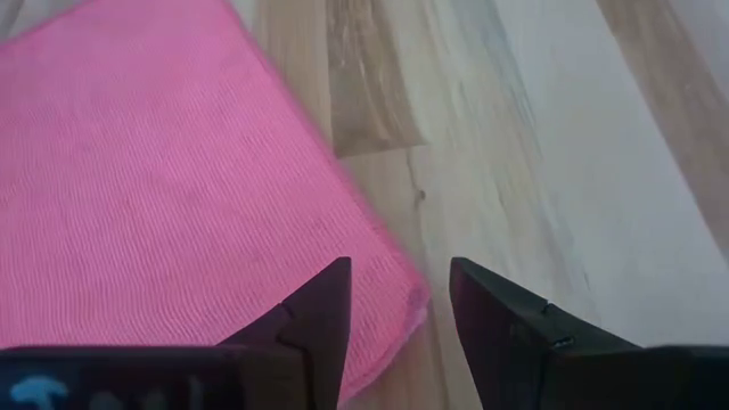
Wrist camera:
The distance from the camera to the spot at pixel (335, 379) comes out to 7.9 cm.
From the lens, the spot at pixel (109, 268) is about 16.5 cm away.
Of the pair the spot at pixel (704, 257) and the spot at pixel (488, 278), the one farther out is the spot at pixel (704, 257).
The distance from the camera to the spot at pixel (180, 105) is 19.8 cm.
